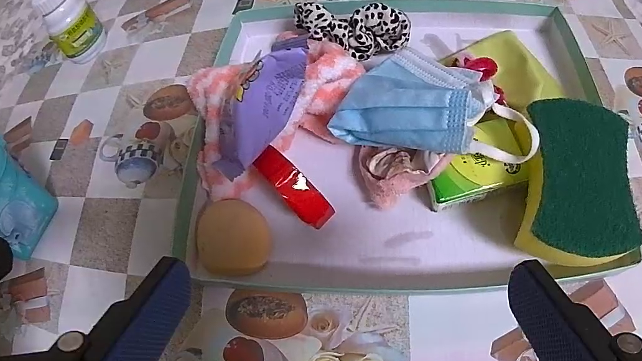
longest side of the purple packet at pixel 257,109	3.4 in
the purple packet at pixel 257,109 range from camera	7.9 in
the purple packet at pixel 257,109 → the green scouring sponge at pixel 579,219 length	7.2 in
